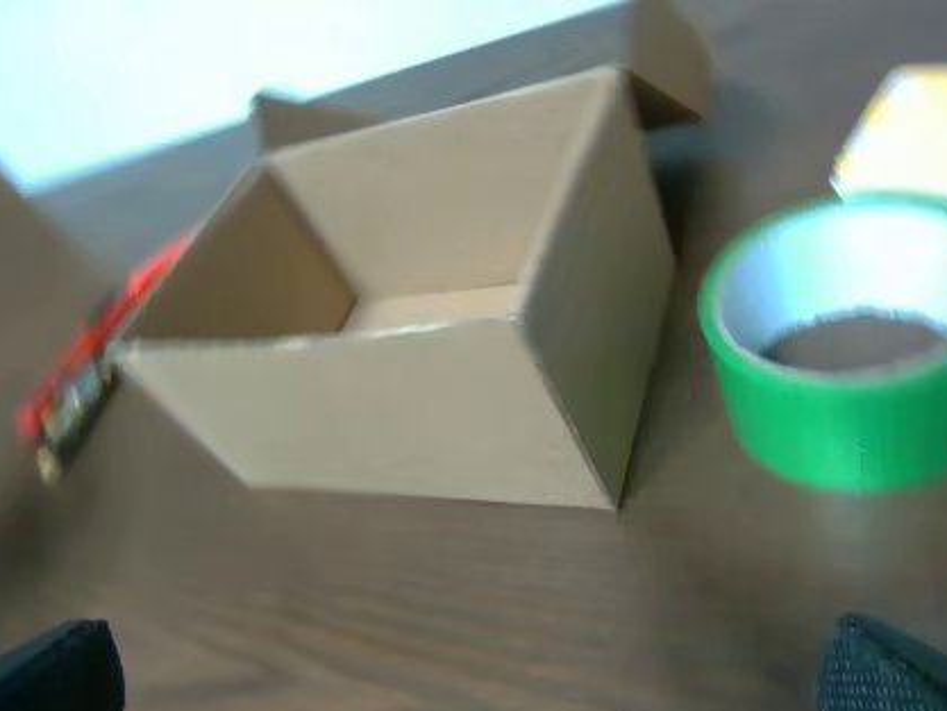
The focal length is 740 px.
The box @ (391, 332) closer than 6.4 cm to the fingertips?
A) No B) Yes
A
